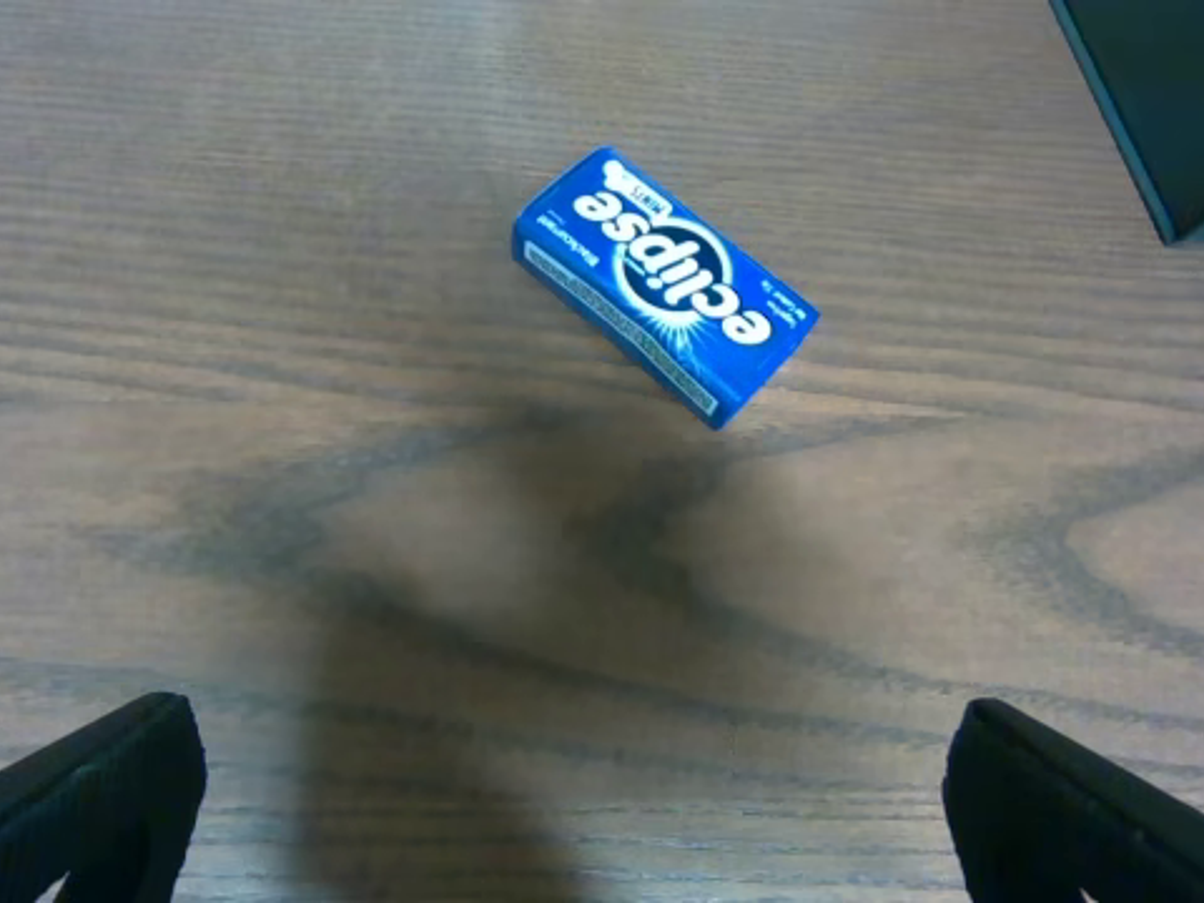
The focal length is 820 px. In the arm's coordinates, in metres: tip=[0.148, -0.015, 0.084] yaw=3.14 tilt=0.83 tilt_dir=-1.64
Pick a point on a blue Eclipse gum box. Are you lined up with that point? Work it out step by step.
Blue Eclipse gum box: at (653, 277)
Where the gripper would land if lowered vertically: (531, 756)
Offset right in the image ≈ 0.028 m
Offset up in the image ≈ 0.115 m
Image right, in the arm's axes = (cos(yaw), sin(yaw)) = (cos(3.14), sin(3.14)) = (-1.000, 0.002)
Image up, in the arm's axes = (-sin(yaw), cos(yaw)) = (-0.002, -1.000)
Move = offset right × image right + offset up × image up = 0.028 × (-1.000, 0.002) + 0.115 × (-0.002, -1.000) = (-0.028, -0.115) m
New position = tip + move = (0.148, -0.015) + (-0.028, -0.115) = (0.120, -0.130) m
Distance to move = √((-0.028)² + (-0.115)²) = 0.118 m
Lined up (within 0.02 m)? 0.118 ≥ 0.02, so no
